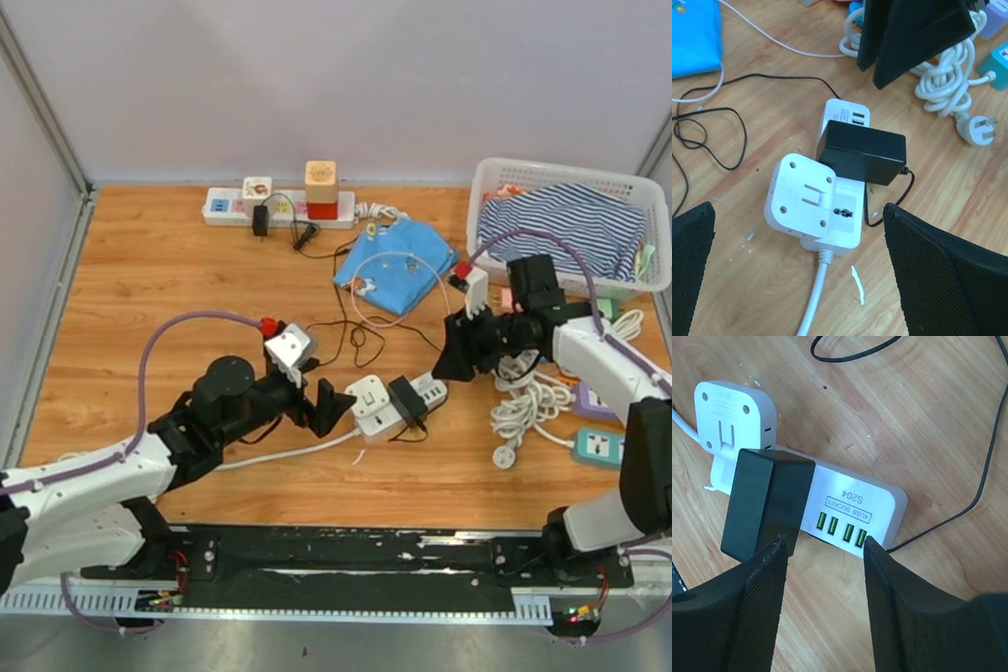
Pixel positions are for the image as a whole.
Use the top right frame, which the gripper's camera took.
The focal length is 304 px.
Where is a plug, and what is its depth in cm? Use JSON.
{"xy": [861, 152], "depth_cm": 24.7}
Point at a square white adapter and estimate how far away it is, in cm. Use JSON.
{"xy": [802, 194], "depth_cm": 24.4}
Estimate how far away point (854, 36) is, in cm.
38.3
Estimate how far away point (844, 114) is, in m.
0.319
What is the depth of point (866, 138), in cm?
25.4
